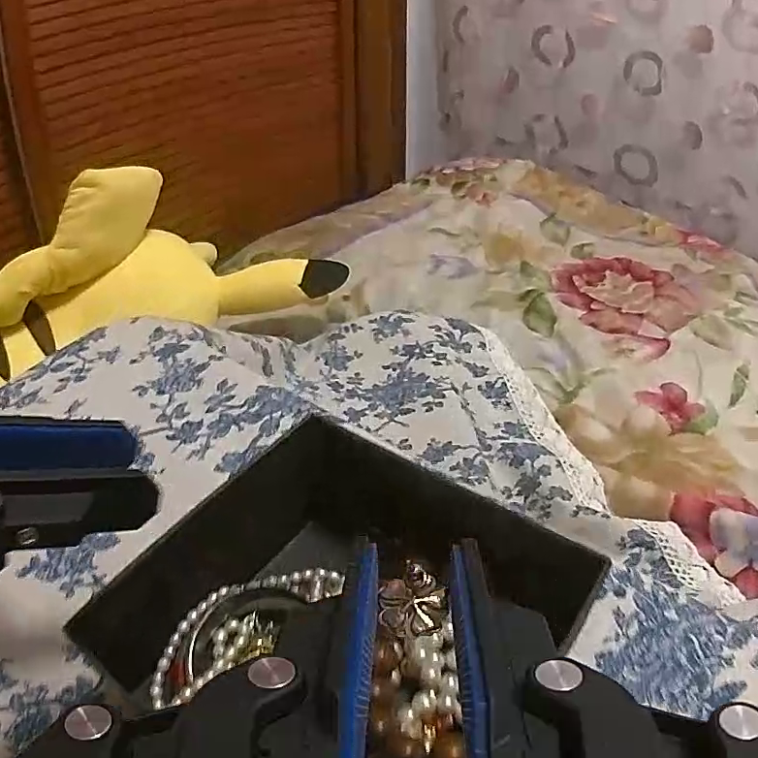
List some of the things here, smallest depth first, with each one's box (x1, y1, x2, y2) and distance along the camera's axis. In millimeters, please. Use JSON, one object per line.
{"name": "pearl necklace", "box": [150, 568, 344, 709], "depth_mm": 213}
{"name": "black open box", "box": [67, 416, 608, 691], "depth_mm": 247}

